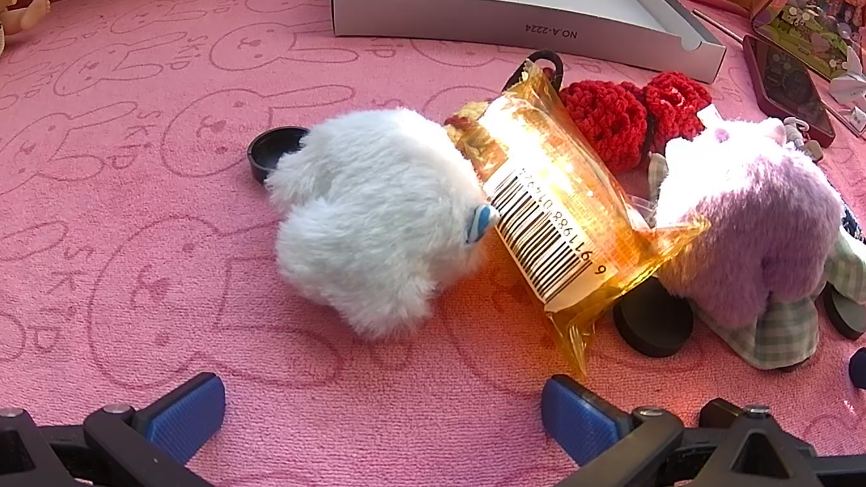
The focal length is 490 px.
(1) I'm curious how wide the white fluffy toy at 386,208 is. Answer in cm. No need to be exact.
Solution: 7
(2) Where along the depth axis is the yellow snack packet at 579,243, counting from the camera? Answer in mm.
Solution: 141
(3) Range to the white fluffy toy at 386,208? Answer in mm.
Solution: 152
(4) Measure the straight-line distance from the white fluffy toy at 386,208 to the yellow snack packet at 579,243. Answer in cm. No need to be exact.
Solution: 6
